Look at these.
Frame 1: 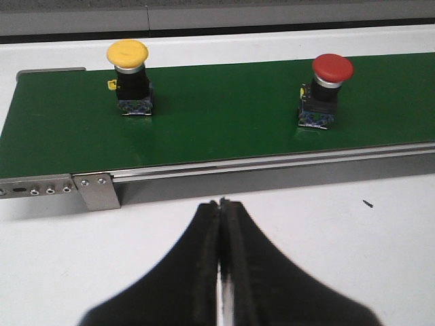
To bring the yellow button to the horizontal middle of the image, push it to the right.
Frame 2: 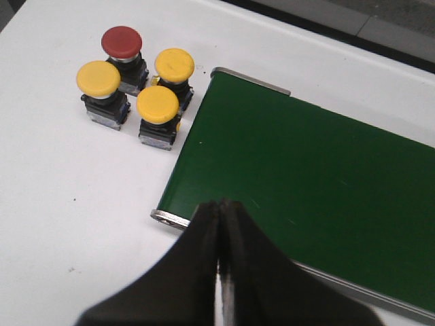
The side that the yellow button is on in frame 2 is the left.
